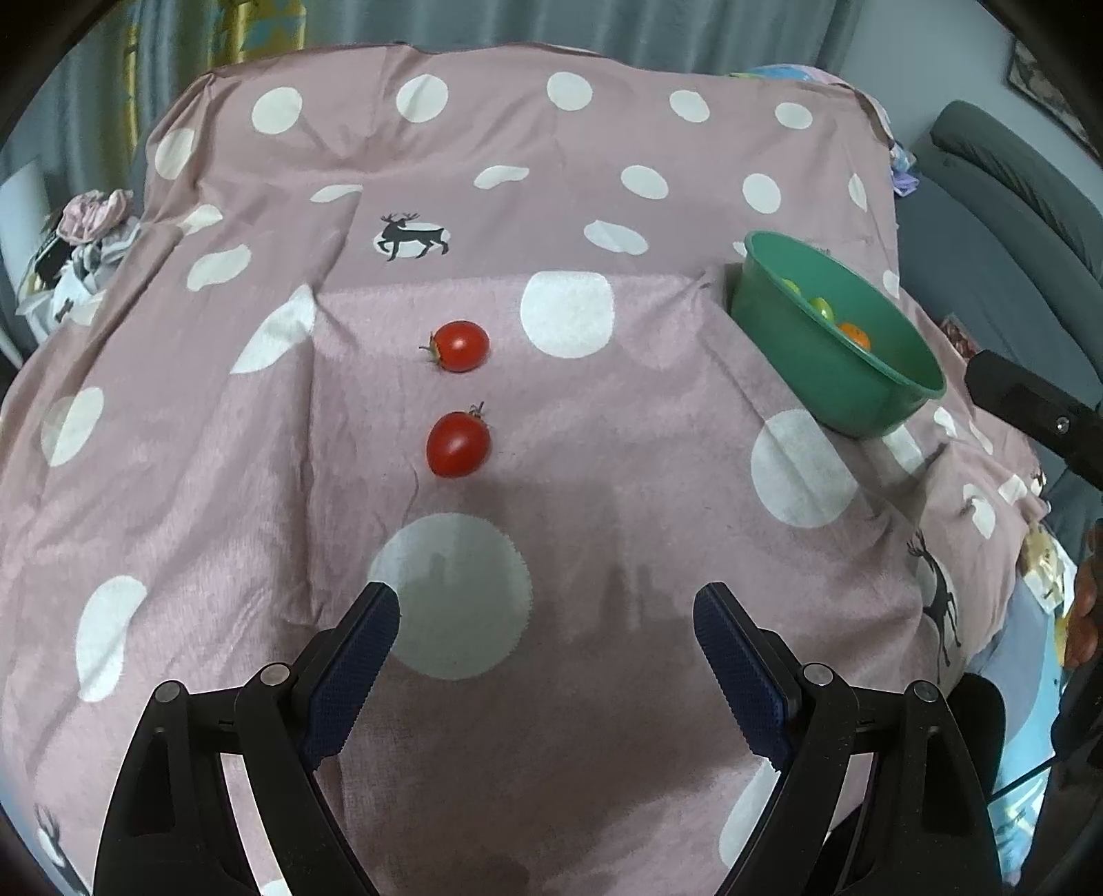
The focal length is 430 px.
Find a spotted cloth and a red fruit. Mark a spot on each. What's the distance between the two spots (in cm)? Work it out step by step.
Spotted cloth: pixel (212, 471), depth ≈ 15.8 cm
Red fruit: pixel (457, 446), depth ≈ 18.2 cm
Gap in the image plane ≈ 12.2 cm
Depth gap = 18.2 - 15.8 = 2.4 cm
Straight-line distance = √(gap in the image plane² + depth gap²) = √(12.2² + 2.4²) = 12.4 cm
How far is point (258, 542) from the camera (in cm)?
12.7
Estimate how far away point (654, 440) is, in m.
0.228
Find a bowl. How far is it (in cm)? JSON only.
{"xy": [859, 393], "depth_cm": 21.9}
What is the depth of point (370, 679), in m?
0.087
